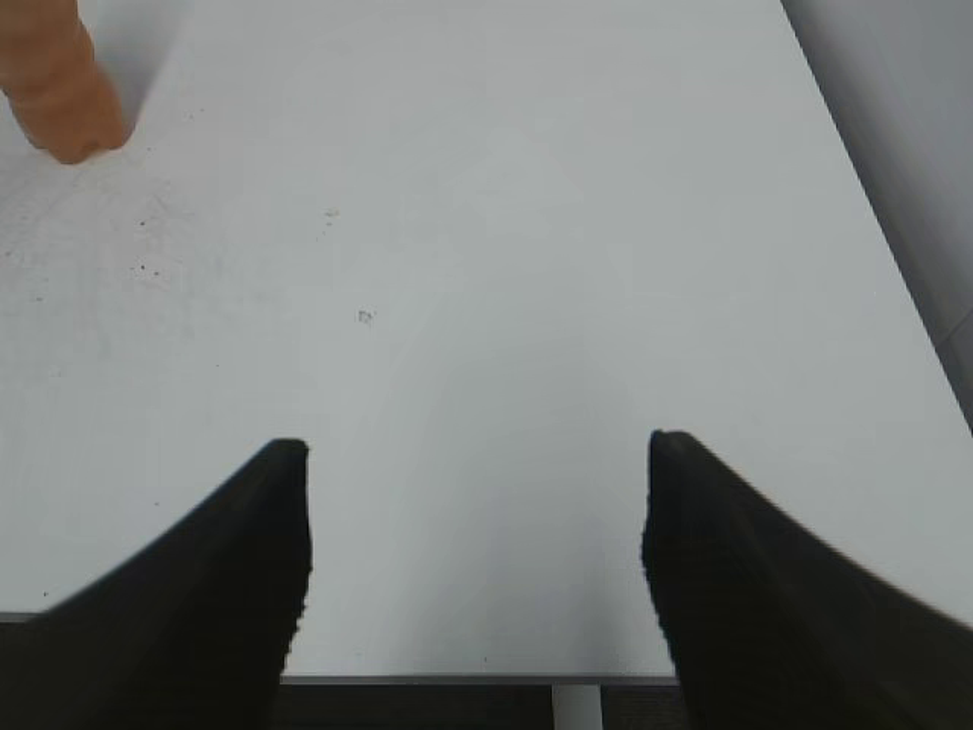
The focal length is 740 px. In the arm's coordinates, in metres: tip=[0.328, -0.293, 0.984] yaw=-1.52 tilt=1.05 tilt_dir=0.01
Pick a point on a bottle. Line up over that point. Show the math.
Bottle: at (63, 98)
Where the gripper would land: (435, 723)
Offset right in the image ≈ -0.219 m
Offset up in the image ≈ 0.318 m
Image right, in the arm's axes = (cos(yaw), sin(yaw)) = (cos(-1.52), sin(-1.52)) = (0.051, -0.999)
Image up, in the arm's axes = (-sin(yaw), cos(yaw)) = (0.999, 0.051)
Move = offset right × image right + offset up × image up = -0.219 × (0.051, -0.999) + 0.318 × (0.999, 0.051) = (0.307, 0.235) m
Target = tip + move = (0.328, -0.293) + (0.307, 0.235) = (0.635, -0.058) m
Distance to move = √(0.307² + 0.235²) = 0.387 m
Lined up before moving (within 0.02 m)? 0.387 ≥ 0.02, so no
